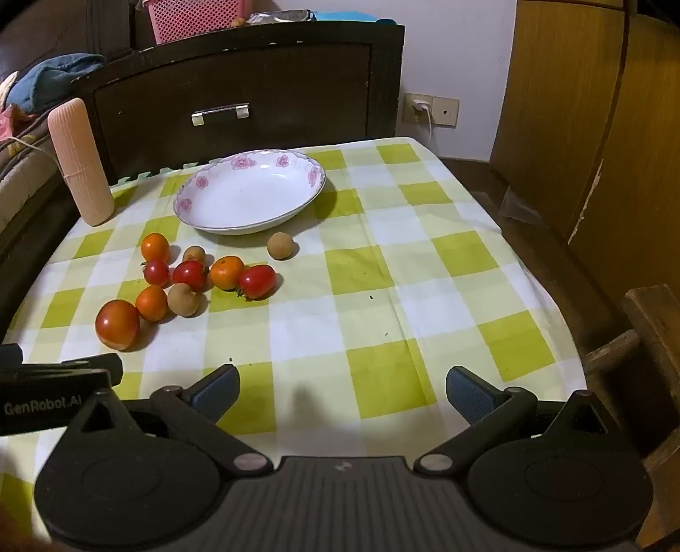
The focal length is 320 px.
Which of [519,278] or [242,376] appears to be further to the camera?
[519,278]

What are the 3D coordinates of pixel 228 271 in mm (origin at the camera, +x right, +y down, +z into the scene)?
(-100, -20, 264)

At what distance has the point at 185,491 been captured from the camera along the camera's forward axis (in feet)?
0.140

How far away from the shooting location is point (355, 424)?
197 mm

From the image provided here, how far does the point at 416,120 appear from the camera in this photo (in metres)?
0.805

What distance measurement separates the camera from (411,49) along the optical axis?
0.647m

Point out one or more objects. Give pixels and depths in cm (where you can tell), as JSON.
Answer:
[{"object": "large tomato", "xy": [117, 324], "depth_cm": 20.5}, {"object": "tall pink ribbed container", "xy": [81, 164]}, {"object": "wooden wardrobe", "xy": [595, 128]}]

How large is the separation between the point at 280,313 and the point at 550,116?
31.23 inches

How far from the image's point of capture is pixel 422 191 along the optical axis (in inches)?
14.87

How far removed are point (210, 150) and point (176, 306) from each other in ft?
1.056

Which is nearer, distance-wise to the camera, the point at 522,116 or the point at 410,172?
the point at 410,172

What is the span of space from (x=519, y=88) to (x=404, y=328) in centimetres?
86.3

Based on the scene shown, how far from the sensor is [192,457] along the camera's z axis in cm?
5.3

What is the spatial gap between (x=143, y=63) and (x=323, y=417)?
1.718ft

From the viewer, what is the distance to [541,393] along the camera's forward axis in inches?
7.90

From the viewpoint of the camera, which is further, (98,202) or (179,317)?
(98,202)

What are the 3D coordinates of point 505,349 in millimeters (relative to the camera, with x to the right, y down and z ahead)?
(131, 44, 229)

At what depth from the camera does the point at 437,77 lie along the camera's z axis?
71.2 centimetres
